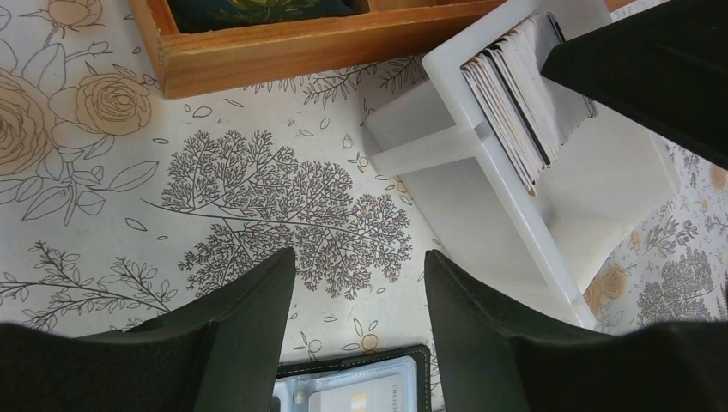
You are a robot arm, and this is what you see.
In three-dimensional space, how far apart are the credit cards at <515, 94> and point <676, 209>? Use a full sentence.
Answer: As the crow flies, the credit cards at <515, 94> to point <676, 209> is 0.343 meters.
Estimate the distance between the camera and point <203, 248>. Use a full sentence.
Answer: By my estimate, point <203, 248> is 0.164 meters from the camera.
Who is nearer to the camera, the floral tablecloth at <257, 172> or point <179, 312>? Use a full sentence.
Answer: Of the floral tablecloth at <257, 172> and point <179, 312>, the one in front from the camera's view is point <179, 312>.
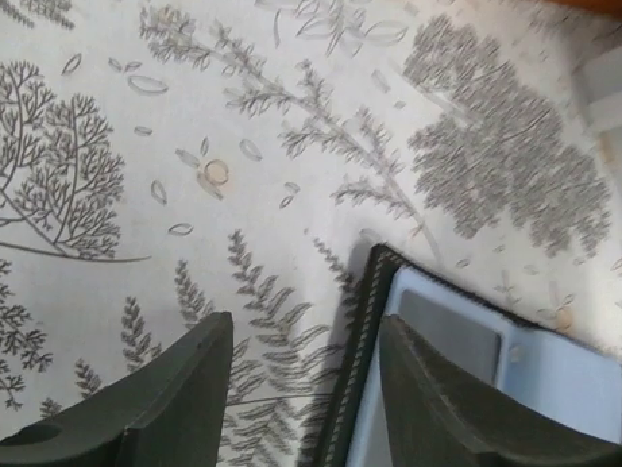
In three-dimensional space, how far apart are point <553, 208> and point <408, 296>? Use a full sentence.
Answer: As the crow flies, point <553, 208> to point <408, 296> is 0.101 meters.
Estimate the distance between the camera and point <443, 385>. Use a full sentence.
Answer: By my estimate, point <443, 385> is 0.095 meters from the camera.
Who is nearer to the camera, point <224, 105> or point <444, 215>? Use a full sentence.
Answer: Of point <224, 105> and point <444, 215>, the one in front from the camera's view is point <224, 105>.
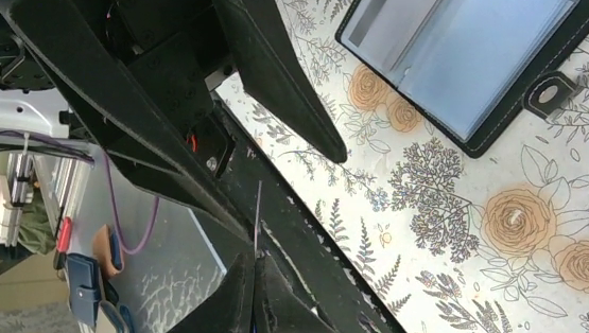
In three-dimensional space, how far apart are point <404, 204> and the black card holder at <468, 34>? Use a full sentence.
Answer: As the crow flies, point <404, 204> to the black card holder at <468, 34> is 0.116 meters.
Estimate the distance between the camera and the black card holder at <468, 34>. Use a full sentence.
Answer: By my estimate, the black card holder at <468, 34> is 0.297 meters from the camera.
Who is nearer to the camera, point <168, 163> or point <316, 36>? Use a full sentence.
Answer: Of point <168, 163> and point <316, 36>, the one in front from the camera's view is point <168, 163>.
